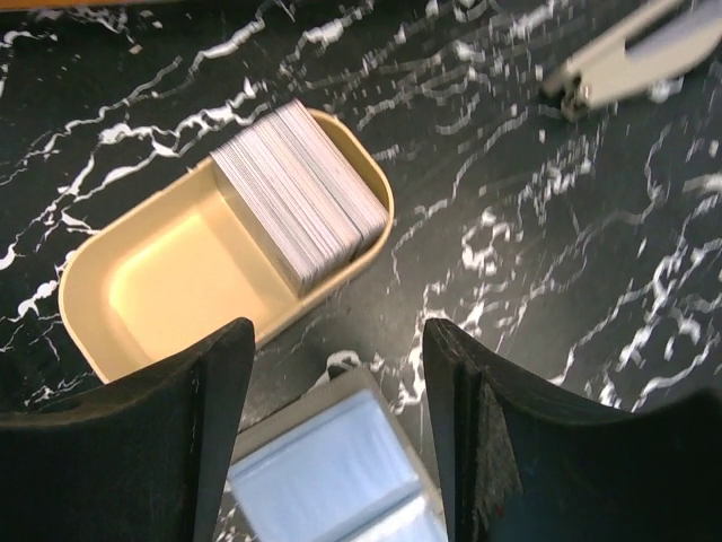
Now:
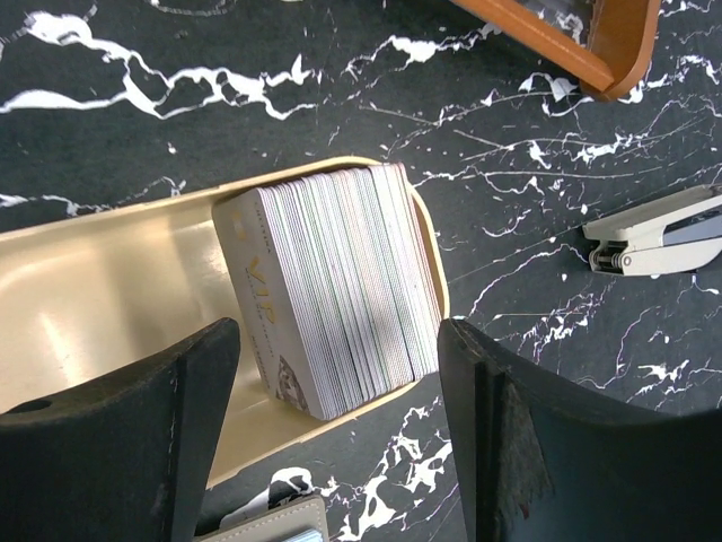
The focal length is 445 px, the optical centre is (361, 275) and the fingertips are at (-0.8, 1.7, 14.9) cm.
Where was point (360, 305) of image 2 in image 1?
[301, 198]
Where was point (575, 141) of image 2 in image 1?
[502, 21]
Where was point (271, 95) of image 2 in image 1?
[237, 110]
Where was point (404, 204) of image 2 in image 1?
[307, 121]
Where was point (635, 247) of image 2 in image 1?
[594, 72]
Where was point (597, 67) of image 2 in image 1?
out of view
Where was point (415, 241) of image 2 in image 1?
[325, 141]
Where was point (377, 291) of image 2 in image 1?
[310, 185]
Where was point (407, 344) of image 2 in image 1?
[346, 211]
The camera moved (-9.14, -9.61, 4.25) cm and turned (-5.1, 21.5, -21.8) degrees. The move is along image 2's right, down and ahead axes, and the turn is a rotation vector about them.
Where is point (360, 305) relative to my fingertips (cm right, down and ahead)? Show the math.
Match in image 1: (301, 198)
Lens distortion: small
Corrected for the turn = (301, 198) rotated by (5.1, -21.5, 21.8) degrees = (162, 91)
Parallax in y = 91 - 305 = -214 px
Pixels from centre = 91 - 275 = -184 px
Depth = (focal length * move down - pixels from centre * move ahead) / parallax = (445 * (-9.61) - (-184) * 4.25) / (-214) = (-4276.45 - (-782)) / (-214) = -3494.45 / (-214) = 16.3 cm
Right of the camera = (x - centre x) * depth / focal length = (360 - 361) * 16.3 / 445 = 0.0 cm
Down from the camera = (y - centre y) * depth / focal length = (305 - 275) * 16.3 / 445 = 1.1 cm
Offset = (right, down, depth) - fingertips = (0.0, 1.1, 16.3) - (-0.8, 1.7, 14.9) = (0.8, -0.6, 1.4) cm
If I closed now, would that point be between the fingertips? maybe
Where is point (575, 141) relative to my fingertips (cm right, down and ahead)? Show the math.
Match in image 1: (502, 21)
Lens distortion: small
Corrected for the turn = (502, 21) rotated by (5.1, -21.5, 21.8) degrees = (425, 29)
Parallax in x = 425 - 575 = -150 px
Pixels from centre = 425 - 361 = 64 px
Depth = (focal length * move right - pixels from centre * move ahead) / parallax = (445 * (-9.14) - 64 * 4.25) / (-150) = (-4067.3 - 272) / (-150) = -4339.3 / (-150) = 28.9 cm
Right of the camera = (x - centre x) * depth / focal length = (575 - 361) * 28.9 / 445 = 13.9 cm
Down from the camera = (y - centre y) * depth / focal length = (141 - 275) * 28.9 / 445 = -8.7 cm
Offset = (right, down, depth) - fingertips = (13.9, -8.7, 28.9) - (-0.8, 1.7, 14.9) = (14.7, -10.4, 14.0) cm
If I closed now, would that point be between the fingertips? no
